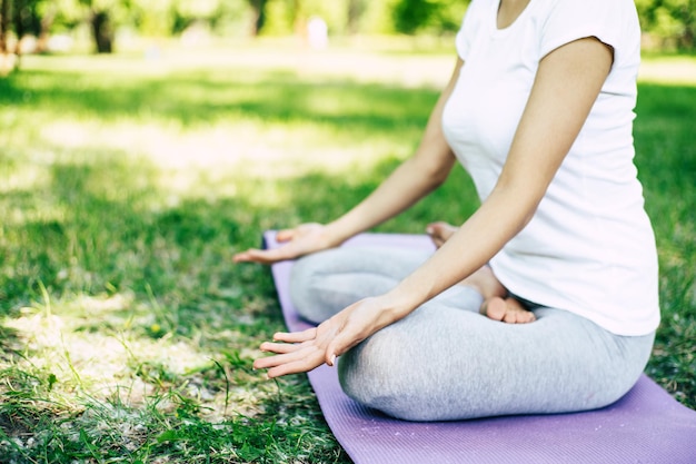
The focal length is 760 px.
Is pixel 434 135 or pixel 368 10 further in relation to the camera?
pixel 368 10

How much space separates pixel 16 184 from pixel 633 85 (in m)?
3.29

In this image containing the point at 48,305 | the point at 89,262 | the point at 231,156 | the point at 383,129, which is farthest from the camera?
the point at 383,129

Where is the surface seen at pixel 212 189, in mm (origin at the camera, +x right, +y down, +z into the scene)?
(-786, -246, 4398)

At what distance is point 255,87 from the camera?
10.2 m

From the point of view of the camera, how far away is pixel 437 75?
14188mm

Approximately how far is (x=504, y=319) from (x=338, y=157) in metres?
3.75

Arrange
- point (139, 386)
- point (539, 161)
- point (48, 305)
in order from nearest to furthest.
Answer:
point (539, 161) < point (139, 386) < point (48, 305)

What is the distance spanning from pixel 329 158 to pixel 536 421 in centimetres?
388

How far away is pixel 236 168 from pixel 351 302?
9.41 ft

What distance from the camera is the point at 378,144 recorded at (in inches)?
241

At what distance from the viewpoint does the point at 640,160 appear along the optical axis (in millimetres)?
5449

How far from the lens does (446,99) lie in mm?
2334

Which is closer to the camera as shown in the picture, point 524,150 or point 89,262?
point 524,150

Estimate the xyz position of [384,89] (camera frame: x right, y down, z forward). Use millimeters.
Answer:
(516, -2031, 10781)

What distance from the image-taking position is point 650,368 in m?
2.39

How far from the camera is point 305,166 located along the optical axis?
5.19 meters

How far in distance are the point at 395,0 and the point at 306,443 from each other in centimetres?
3893

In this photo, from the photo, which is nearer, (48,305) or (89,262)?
(48,305)

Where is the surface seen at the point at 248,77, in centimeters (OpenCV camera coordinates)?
(-162, -251, 1229)

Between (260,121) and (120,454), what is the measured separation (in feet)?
18.2

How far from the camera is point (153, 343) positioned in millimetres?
2287

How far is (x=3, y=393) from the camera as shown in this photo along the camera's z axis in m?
1.78
